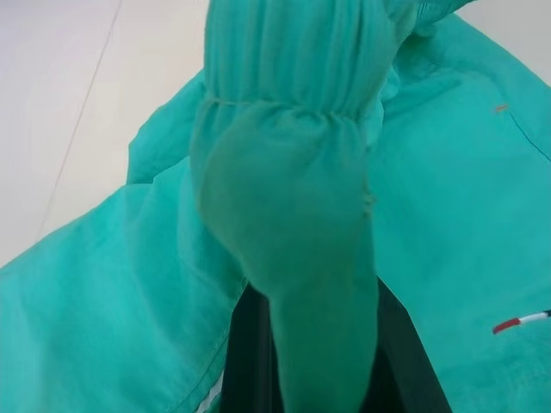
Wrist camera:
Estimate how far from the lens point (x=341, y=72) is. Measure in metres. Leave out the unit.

0.065

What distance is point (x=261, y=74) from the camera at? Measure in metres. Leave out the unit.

0.066

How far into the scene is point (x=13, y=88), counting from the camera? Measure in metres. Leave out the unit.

0.297

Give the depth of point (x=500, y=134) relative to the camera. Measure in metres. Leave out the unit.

0.145

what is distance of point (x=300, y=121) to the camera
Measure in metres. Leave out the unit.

0.066

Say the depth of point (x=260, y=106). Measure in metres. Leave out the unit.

0.066

